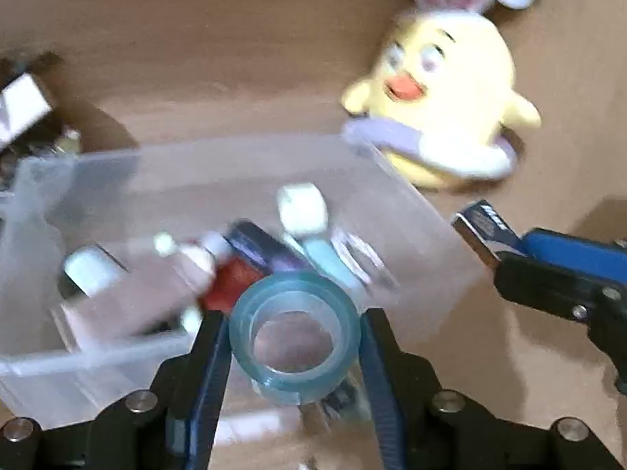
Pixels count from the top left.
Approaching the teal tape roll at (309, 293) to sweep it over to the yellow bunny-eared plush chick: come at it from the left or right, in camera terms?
Left.
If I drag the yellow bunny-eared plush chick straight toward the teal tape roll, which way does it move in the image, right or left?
Left.
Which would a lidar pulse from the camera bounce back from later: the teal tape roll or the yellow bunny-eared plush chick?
The yellow bunny-eared plush chick.
